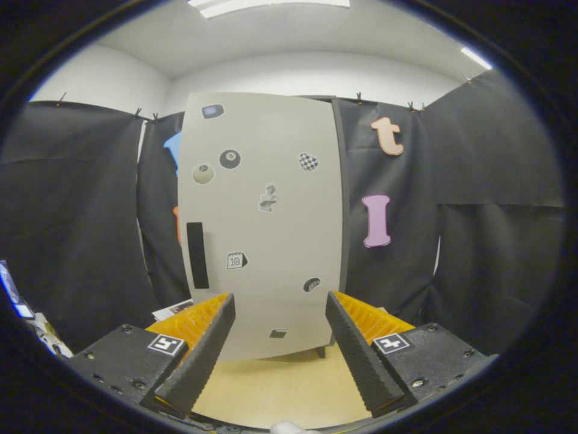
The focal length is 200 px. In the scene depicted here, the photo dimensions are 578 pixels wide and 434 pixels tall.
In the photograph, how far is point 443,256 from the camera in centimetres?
90.5

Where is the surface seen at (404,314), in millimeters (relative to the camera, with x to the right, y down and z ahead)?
(837, 768, 1054)

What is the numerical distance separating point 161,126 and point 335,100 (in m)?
1.165

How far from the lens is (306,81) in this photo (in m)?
1.069

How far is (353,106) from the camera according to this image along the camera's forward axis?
1018 mm

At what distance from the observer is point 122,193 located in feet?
2.756

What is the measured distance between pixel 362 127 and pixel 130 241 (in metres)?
1.565

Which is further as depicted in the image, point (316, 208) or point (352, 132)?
point (352, 132)

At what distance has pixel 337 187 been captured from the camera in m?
0.450

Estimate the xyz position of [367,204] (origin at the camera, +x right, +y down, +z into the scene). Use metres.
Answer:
(0.429, -0.080, 1.018)

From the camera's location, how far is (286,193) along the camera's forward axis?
1.303 feet

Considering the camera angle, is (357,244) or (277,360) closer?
(277,360)

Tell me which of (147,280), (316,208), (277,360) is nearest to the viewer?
(316,208)

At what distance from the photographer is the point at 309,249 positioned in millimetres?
427

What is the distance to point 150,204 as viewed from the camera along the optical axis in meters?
0.958

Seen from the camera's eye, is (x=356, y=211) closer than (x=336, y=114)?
No

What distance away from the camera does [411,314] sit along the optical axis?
3.422 ft

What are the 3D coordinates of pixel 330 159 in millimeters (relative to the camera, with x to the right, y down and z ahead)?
(98, -154, 438)

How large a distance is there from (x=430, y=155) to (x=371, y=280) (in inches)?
37.99

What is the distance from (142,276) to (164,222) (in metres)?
0.414

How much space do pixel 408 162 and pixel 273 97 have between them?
96.0 centimetres

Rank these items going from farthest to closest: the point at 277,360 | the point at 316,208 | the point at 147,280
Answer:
the point at 147,280 > the point at 277,360 > the point at 316,208

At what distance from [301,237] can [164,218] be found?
3.007ft
